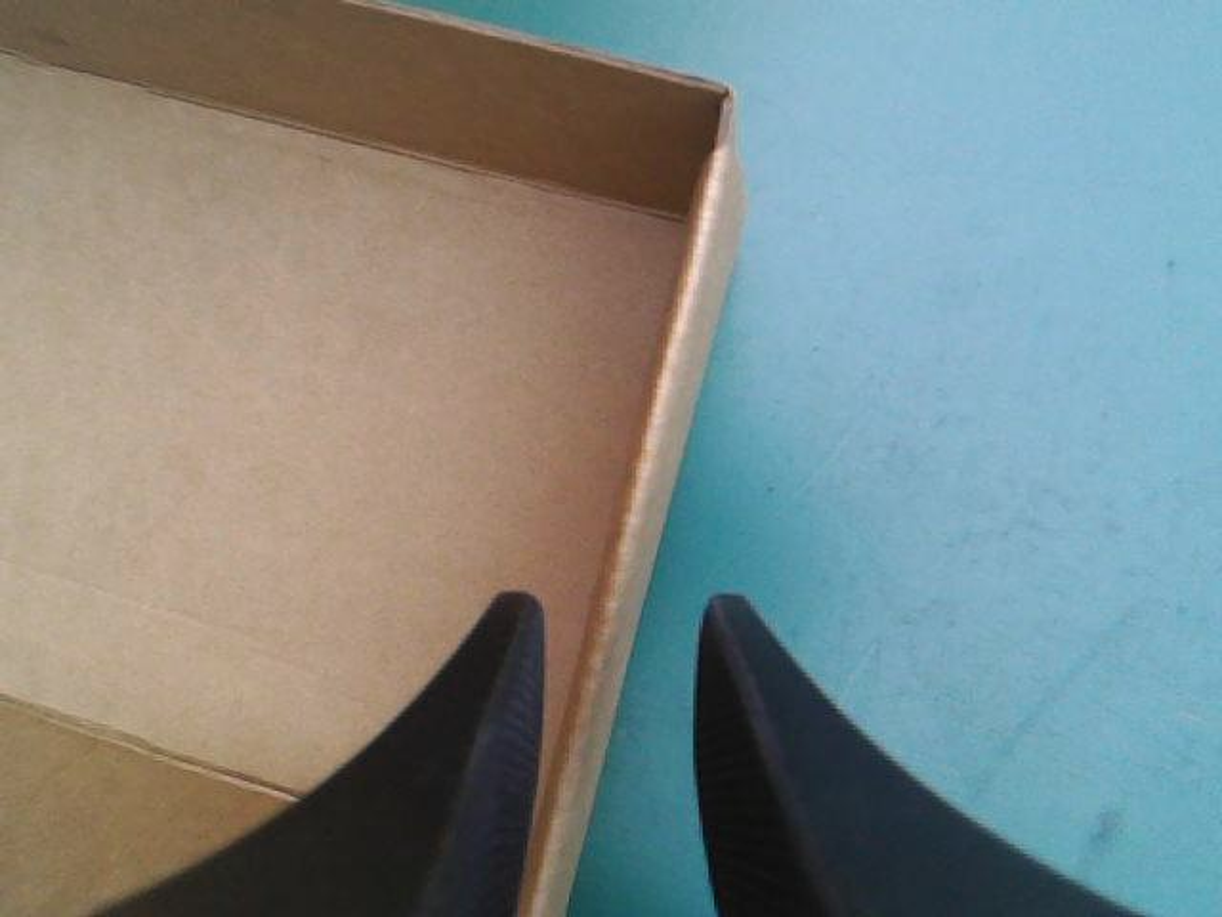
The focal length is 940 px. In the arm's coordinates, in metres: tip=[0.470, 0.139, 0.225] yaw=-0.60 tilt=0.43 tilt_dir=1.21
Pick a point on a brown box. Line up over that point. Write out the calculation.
Brown box: at (363, 276)
Going straight down, the gripper lands at: (666, 561)
Error right in the image ≈ -0.086 m
Error up in the image ≈ 0.077 m
Image right, in the arm's axes = (cos(yaw), sin(yaw)) = (cos(-0.60), sin(-0.60)) = (0.825, -0.565)
Image up, in the arm's axes = (-sin(yaw), cos(yaw)) = (0.565, 0.825)
Move = error right × image right + error up × image up = -0.086 × (0.825, -0.565) + 0.077 × (0.565, 0.825) = (-0.027, 0.112) m
Target = tip + move = (0.470, 0.139) + (-0.027, 0.112) = (0.443, 0.251) m
Distance to move = √((-0.027)² + 0.112²) = 0.115 m
Lined up before the move (within 0.02 m)? 0.115 ≥ 0.02, so no
